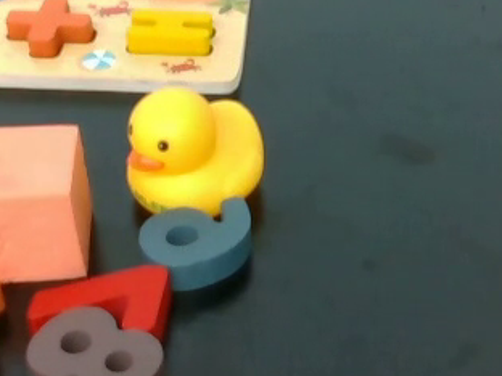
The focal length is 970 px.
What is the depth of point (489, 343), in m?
0.28
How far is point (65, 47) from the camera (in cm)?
37.1
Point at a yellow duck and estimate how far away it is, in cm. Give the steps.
Pixel: (195, 148)
Edge pixels: (131, 151), (263, 151)
Size in pixels = 263 − 131 = 132 px
Real size ≈ 4.3 cm
Depth = focal length × real size / size in pixels = 970 × 4.3 / 132 = 31.6 cm
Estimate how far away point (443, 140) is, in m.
0.35
